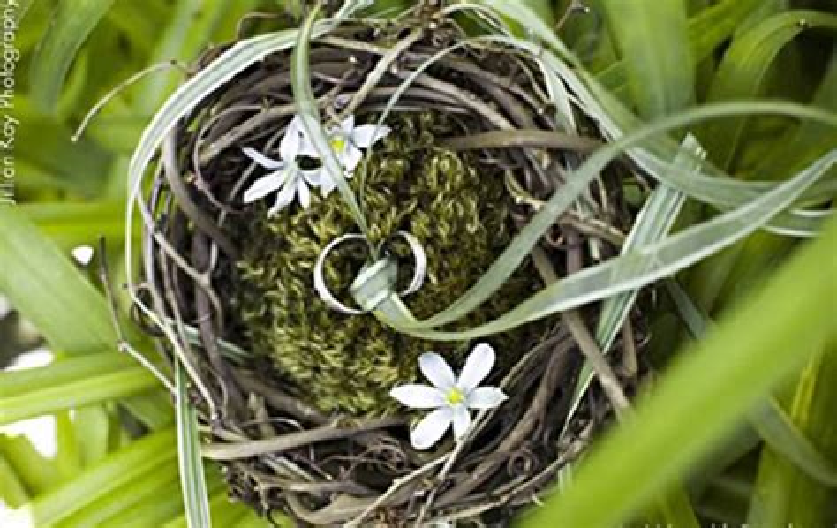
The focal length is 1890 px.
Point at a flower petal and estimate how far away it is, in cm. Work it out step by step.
Pixel: (419, 396)
Opposite edges: (391, 392), (445, 403)
Apparent size = sqrt((445 - 391)**2 + (403 - 392)**2) = 55 px
True size ~ 1.4 cm
Depth = focal length * true size / apparent size = 1890 * 1.4 / 55 = 48.1 cm
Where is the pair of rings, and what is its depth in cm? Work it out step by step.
Pixel: (371, 274)
Opposite edges: (315, 288), (426, 262)
Apparent size = sqrt((426 - 315)**2 + (288 - 262)**2) = 114 px
True size ~ 2.8 cm
Depth = focal length * true size / apparent size = 1890 * 2.8 / 114 = 46.4 cm
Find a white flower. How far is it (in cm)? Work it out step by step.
Pixel: (449, 394)
Opposite edges: (410, 431), (493, 357)
Apparent size = sqrt((493 - 410)**2 + (431 - 357)**2) = 111 px
True size ~ 2.8 cm
Depth = focal length * true size / apparent size = 1890 * 2.8 / 111 = 47.7 cm
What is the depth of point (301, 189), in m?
0.485
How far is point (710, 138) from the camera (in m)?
0.482
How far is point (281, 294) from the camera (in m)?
0.497
